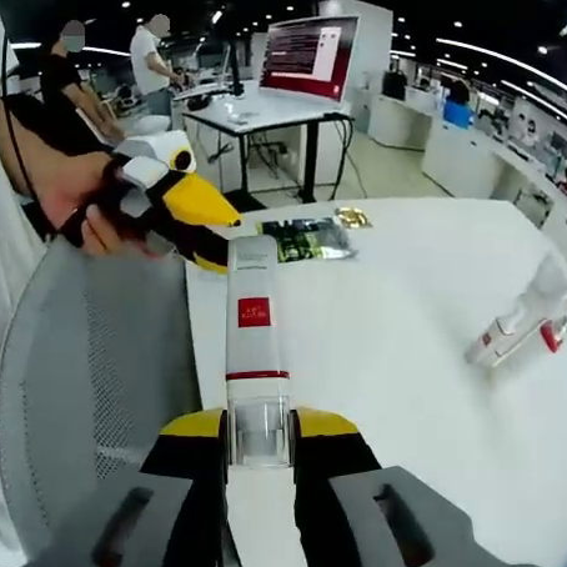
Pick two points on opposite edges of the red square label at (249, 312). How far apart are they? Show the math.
Actual span ≈ 1.5 cm
Opposite edges: (237, 312), (269, 312)
Span in pixels = 269 - 237 = 32 px
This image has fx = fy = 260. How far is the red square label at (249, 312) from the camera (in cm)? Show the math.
Depth = focal length * actual span / span in pixels = 260 * 1.5 / 32 = 12.2 cm
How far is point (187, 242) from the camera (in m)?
0.193
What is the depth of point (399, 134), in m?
2.739
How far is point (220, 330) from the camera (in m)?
0.327
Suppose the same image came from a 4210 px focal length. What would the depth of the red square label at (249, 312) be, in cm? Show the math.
Depth = focal length * actual span / span in pixels = 4210 * 1.5 / 32 = 197.3 cm
